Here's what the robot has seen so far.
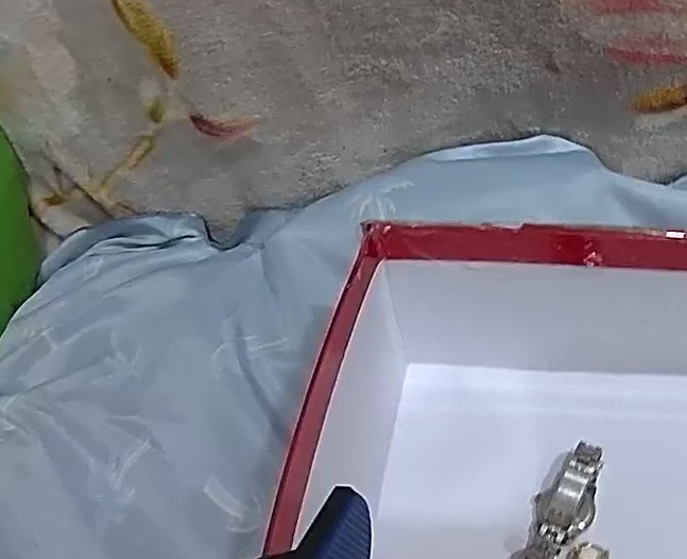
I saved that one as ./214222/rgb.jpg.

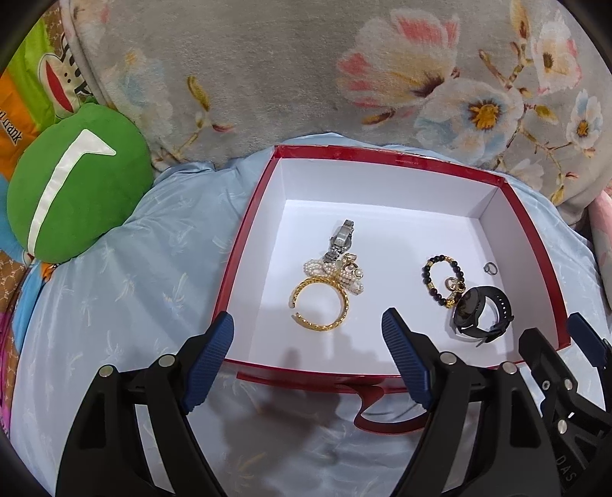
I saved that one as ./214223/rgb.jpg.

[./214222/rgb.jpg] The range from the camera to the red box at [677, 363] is 27.3 centimetres.
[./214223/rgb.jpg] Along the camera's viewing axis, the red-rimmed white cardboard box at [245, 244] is 19.5 centimetres out.
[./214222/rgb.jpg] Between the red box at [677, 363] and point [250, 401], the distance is 21.1 centimetres.
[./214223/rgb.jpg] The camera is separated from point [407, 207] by 31.7 centimetres.
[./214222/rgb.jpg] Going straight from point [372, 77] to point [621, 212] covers 14.9 centimetres.
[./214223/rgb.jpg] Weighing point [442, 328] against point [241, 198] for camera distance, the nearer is point [442, 328].
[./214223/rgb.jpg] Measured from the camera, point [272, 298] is 24.4 centimetres away.
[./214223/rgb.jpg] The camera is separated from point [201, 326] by 22.7 centimetres.
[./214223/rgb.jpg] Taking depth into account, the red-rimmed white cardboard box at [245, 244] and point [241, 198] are 16.3 centimetres apart.
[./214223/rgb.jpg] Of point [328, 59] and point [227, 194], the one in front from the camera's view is point [328, 59].
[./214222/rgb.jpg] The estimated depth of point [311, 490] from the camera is 21.0 centimetres.
